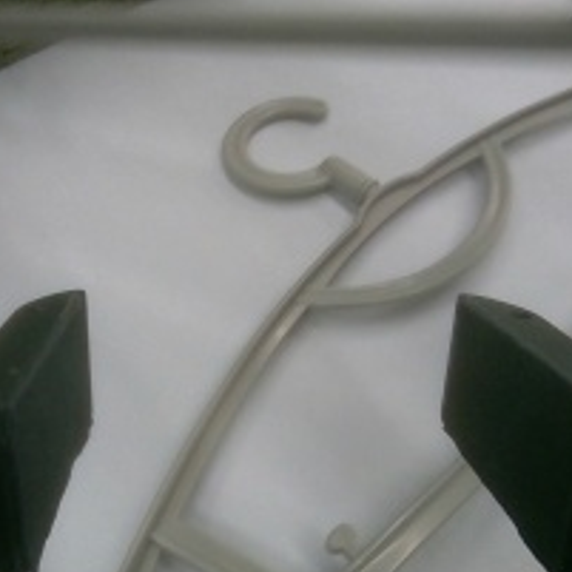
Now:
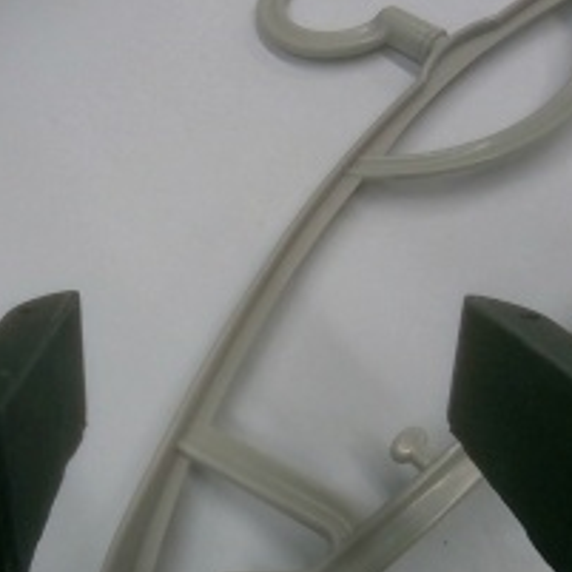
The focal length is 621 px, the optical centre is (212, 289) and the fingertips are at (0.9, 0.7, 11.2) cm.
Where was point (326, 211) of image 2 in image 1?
[278, 332]
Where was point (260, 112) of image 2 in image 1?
[224, 239]
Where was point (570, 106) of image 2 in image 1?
[477, 250]
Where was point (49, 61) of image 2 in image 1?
[40, 178]
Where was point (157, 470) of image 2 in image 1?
[133, 561]
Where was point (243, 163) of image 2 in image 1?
[208, 285]
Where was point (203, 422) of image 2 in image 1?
[172, 515]
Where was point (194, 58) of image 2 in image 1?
[168, 186]
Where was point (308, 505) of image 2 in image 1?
out of view
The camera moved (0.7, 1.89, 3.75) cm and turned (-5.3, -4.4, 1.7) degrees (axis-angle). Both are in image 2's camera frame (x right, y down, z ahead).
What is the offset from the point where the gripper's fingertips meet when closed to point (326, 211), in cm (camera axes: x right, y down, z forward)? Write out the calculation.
Match in image 1: (278, 332)
Lens distortion: small
Corrected for the turn = (278, 332) rotated by (5.3, 4.4, -1.7) degrees = (327, 272)
Disparity in y = 272 - 211 = 61 px
Pixels from centre = 272 - 289 = -17 px
Depth = (focal length × move down - pixels from centre × move ahead) / disparity = (621 × 1.89 - (-17) × 3.75) / 61 = (1173.69 - (-63.75)) / 61 = 1237.44 / 61 = 20.3 cm
Right of the camera = (x - centre x) × depth / focal length = (326 - 212) × 20.3 / 621 = 3.7 cm
Down from the camera = (y - centre y) × depth / focal length = (211 - 289) × 20.3 / 621 = -2.5 cm
Offset = (right, down, depth) - fingertips = (3.7, -2.5, 20.3) - (0.9, 0.7, 11.2) = (2.8, -3.2, 9.1) cm
Would the fingertips close on that exact spot? no
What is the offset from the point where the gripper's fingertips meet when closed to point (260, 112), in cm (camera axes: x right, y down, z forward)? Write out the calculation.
Match in image 1: (224, 239)
Lens distortion: small
Corrected for the turn = (224, 239) rotated by (5.3, 4.4, -1.7) degrees = (270, 179)
Disparity in y = 179 - 112 = 67 px
Pixels from centre = 179 - 289 = -110 px
Depth = (focal length × move down - pixels from centre × move ahead) / disparity = (621 × 1.89 - (-110) × 3.75) / 67 = (1173.69 - (-412.5)) / 67 = 1586.19 / 67 = 23.7 cm
Right of the camera = (x - centre x) × depth / focal length = (260 - 212) × 23.7 / 621 = 1.8 cm
Down from the camera = (y - centre y) × depth / focal length = (112 - 289) × 23.7 / 621 = -6.8 cm
Offset = (right, down, depth) - fingertips = (1.8, -6.8, 23.7) - (0.9, 0.7, 11.2) = (0.9, -7.5, 12.5) cm
Would the fingertips close on that exact spot? no
